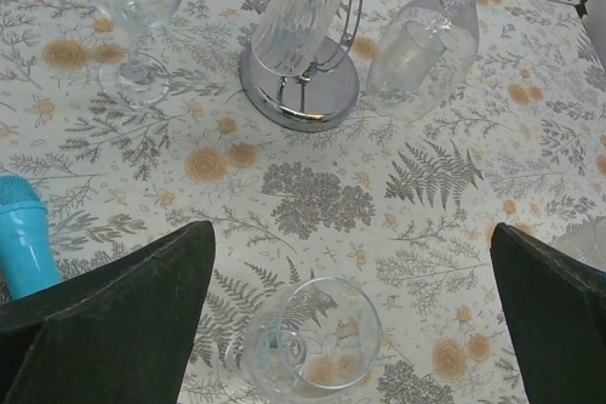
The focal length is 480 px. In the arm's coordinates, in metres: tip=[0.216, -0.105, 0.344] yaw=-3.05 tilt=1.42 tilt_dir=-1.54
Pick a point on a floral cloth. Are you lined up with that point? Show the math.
Floral cloth: at (379, 203)
Spot straight below the gripper: (202, 372)
Error right in the image ≈ 0.167 m
Error up in the image ≈ 0.194 m
Image right, in the arm's axes = (cos(yaw), sin(yaw)) = (cos(-3.05), sin(-3.05)) = (-0.996, -0.091)
Image up, in the arm's axes = (-sin(yaw), cos(yaw)) = (0.091, -0.996)
Move = error right · image right + error up · image up = 0.167 · (-0.996, -0.091) + 0.194 · (0.091, -0.996) = (-0.149, -0.208) m
Target = tip + move = (0.216, -0.105) + (-0.149, -0.208) = (0.067, -0.313) m
Distance to move = √((-0.149)² + (-0.208)²) = 0.256 m
Lined up (within 0.02 m)? 0.256 ≥ 0.02, so no
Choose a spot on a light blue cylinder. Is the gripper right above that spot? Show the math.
Light blue cylinder: at (16, 231)
Spot straight below the gripper: (202, 372)
Error right in the image ≈ -0.160 m
Error up in the image ≈ 0.085 m
Image right, in the arm's axes = (cos(yaw), sin(yaw)) = (cos(-3.05), sin(-3.05)) = (-0.996, -0.091)
Image up, in the arm's axes = (-sin(yaw), cos(yaw)) = (0.091, -0.996)
Move = error right · image right + error up · image up = -0.160 · (-0.996, -0.091) + 0.085 · (0.091, -0.996) = (0.167, -0.070) m
Target = tip + move = (0.216, -0.105) + (0.167, -0.070) = (0.383, -0.175) m
Distance to move = √(0.167² + (-0.070)²) = 0.181 m
Lined up (within 0.02 m)? 0.181 ≥ 0.02, so no
